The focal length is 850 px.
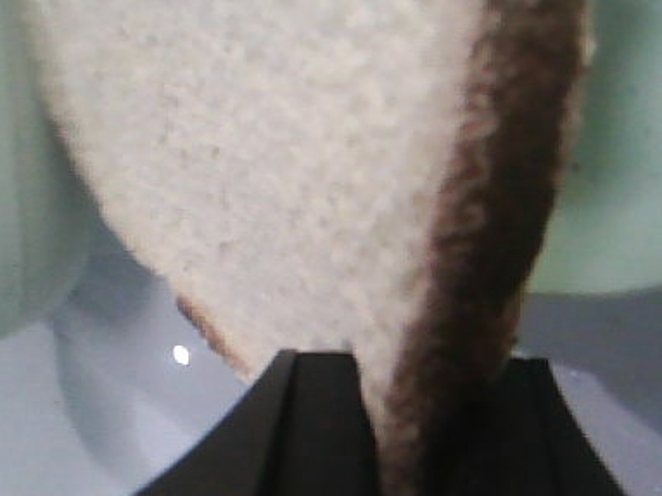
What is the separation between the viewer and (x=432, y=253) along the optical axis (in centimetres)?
8.5

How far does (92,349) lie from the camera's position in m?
0.284

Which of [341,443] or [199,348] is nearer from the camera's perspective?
[341,443]

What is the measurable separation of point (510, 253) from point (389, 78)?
0.025m

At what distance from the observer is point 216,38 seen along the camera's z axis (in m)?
0.127

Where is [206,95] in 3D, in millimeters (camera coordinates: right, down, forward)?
(-20, -24, 136)

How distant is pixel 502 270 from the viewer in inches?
3.34

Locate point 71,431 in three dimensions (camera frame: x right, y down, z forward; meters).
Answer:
(-0.089, 0.063, 0.308)

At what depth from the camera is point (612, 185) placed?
0.130m

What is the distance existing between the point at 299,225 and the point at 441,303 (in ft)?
0.142

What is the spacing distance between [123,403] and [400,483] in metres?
0.195

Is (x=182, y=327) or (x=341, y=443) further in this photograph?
(x=182, y=327)

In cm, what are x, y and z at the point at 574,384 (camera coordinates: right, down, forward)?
(4.4, 2.5, 15.1)

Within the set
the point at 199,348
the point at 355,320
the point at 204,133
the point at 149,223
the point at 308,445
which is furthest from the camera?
the point at 199,348

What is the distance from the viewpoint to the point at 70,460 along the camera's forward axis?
1.034 ft

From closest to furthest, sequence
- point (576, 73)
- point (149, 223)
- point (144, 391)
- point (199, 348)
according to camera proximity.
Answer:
point (576, 73), point (149, 223), point (199, 348), point (144, 391)

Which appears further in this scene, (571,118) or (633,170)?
(633,170)

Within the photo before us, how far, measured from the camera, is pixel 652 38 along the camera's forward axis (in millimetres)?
121

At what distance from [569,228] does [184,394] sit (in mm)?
148

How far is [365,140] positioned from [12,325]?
0.147 m

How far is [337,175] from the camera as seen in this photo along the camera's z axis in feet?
0.371

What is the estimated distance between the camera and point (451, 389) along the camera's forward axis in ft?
0.306

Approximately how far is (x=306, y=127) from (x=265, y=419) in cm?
4.1
